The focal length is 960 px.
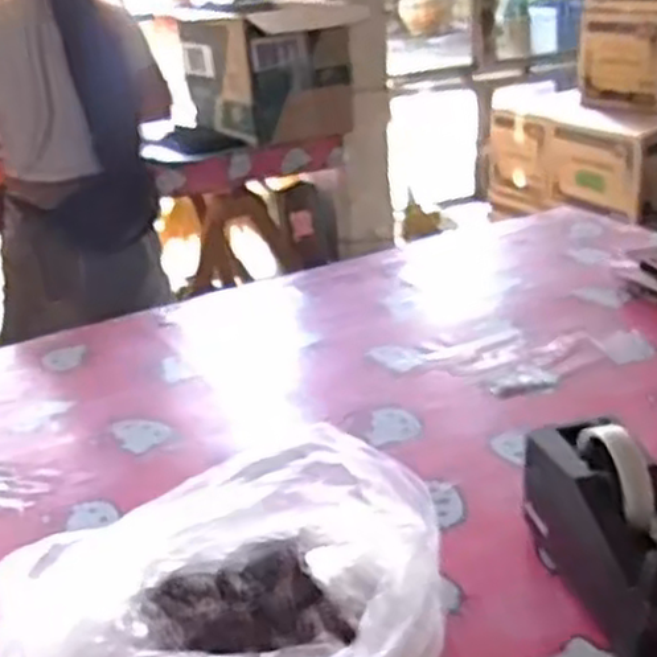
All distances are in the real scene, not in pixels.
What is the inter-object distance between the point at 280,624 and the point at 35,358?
639 millimetres

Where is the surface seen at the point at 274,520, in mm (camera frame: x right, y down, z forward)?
(-44, 155, 767)

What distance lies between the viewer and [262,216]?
235.0cm

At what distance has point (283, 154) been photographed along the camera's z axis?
7.440 feet

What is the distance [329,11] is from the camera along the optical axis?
224.9 centimetres

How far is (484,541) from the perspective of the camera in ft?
2.616

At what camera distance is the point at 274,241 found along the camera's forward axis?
2512 millimetres

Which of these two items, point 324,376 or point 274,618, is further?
point 324,376

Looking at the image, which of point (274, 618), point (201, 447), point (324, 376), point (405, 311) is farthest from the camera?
point (405, 311)

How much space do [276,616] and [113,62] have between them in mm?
1448

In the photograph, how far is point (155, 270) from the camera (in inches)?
79.86

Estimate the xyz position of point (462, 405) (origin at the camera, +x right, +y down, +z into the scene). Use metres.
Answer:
(0.141, 0.082, 1.021)

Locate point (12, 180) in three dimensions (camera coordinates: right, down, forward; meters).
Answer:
(-0.613, -0.287, 1.873)

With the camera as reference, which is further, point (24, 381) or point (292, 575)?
point (24, 381)

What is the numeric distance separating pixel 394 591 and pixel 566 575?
16.4cm

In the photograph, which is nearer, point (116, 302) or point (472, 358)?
point (472, 358)

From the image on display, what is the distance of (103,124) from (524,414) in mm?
1203

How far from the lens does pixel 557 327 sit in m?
1.226

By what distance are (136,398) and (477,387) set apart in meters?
0.385

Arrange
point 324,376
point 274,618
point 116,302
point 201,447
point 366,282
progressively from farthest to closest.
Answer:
point 116,302 → point 366,282 → point 324,376 → point 201,447 → point 274,618

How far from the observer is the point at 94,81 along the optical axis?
185.9 centimetres

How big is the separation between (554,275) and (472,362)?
1.052 ft

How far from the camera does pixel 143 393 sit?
3.615 feet
